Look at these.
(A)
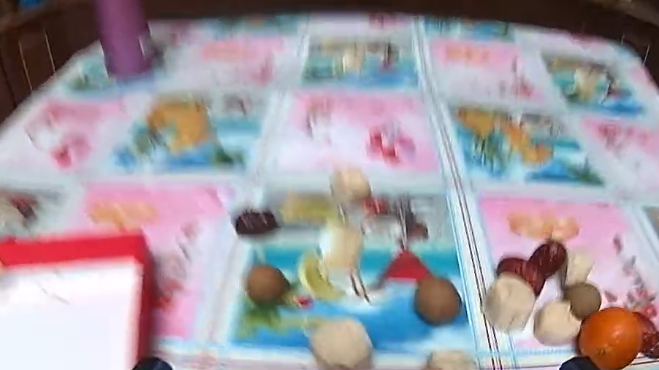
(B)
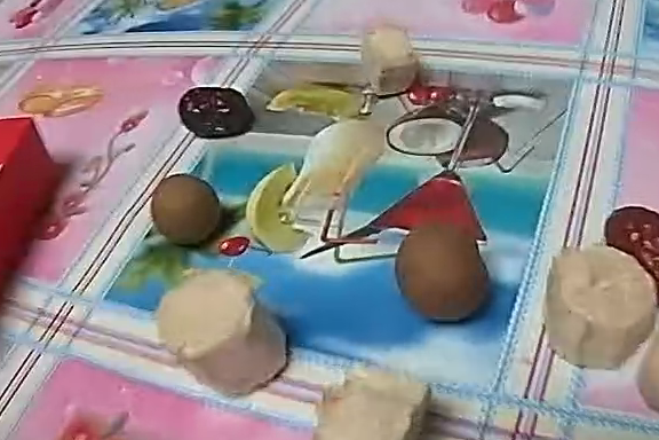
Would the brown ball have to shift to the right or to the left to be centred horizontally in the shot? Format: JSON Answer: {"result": "left"}
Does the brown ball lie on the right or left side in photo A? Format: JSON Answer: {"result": "right"}
